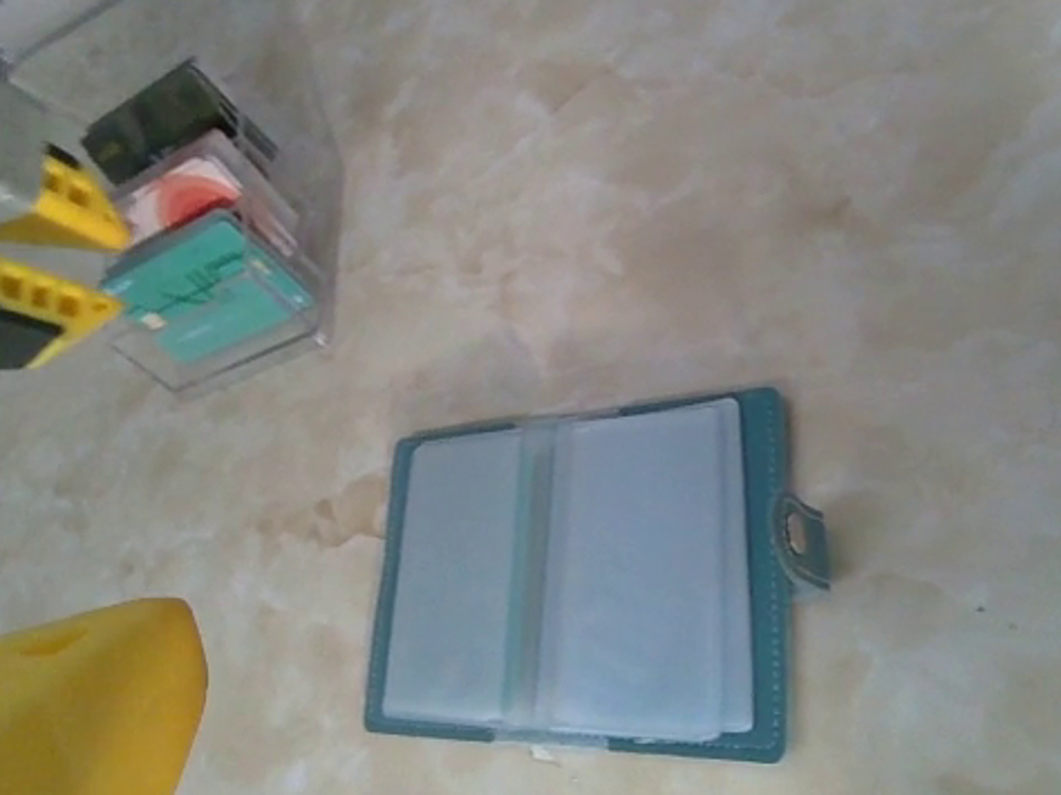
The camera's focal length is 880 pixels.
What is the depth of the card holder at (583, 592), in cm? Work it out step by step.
Physical span ≈ 10.0 cm
Opposite edges: (576, 743), (600, 414)
Apparent span = √((600 − 576)² + (743 − 414)²) = 330 px
Distance = focal length × physical span ÷ apparent span = 880 × 10.0 ÷ 330 = 26.7 cm
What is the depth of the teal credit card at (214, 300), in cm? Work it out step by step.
Physical span ≈ 6.0 cm
Opposite edges: (157, 238), (249, 338)
Apparent span = √((249 − 157)² + (338 − 238)²) = 136 px
Distance = focal length × physical span ÷ apparent span = 880 × 6.0 ÷ 136 = 38.8 cm
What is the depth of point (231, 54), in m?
0.55
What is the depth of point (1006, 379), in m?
0.24
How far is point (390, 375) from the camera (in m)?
0.37
